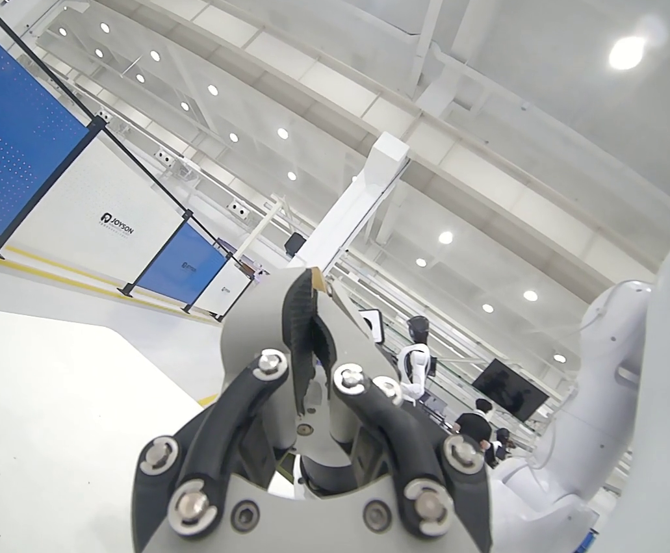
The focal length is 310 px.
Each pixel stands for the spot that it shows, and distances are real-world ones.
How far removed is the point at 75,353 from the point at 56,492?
290 millimetres

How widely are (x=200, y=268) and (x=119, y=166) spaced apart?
6.416ft

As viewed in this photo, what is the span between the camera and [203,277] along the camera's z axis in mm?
4370

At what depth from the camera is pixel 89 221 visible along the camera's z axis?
2.40m

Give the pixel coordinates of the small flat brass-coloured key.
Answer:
(316, 272)

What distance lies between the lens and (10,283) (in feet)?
5.50

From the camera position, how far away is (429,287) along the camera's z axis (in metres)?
7.46

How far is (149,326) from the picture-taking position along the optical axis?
2821 mm

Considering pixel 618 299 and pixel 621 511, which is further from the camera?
pixel 618 299

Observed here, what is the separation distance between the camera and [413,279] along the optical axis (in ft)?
24.54

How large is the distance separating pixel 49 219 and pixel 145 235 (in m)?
0.95

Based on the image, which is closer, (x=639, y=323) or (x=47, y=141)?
(x=639, y=323)

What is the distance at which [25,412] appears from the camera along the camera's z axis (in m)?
0.30

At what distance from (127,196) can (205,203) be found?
5080mm

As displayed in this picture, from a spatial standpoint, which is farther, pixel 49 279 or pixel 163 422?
pixel 49 279

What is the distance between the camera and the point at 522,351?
7230 mm

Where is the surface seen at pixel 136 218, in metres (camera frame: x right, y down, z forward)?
(-1.838, -0.547, 2.806)

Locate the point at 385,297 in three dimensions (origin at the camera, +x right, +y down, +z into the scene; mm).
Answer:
(1182, 497, 7420)
